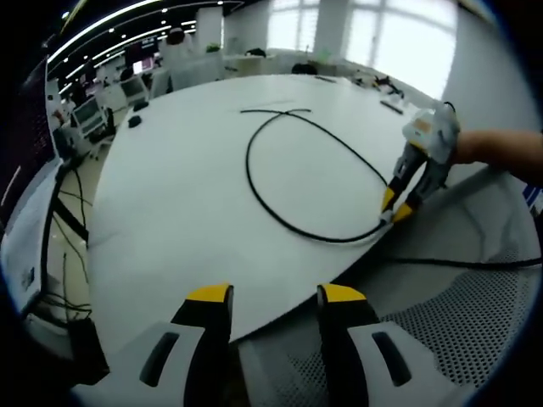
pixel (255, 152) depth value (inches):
15.2
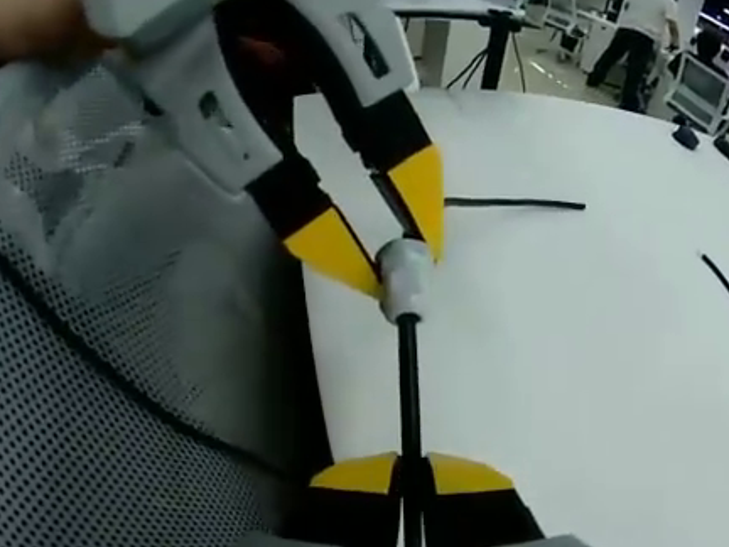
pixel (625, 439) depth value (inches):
7.0
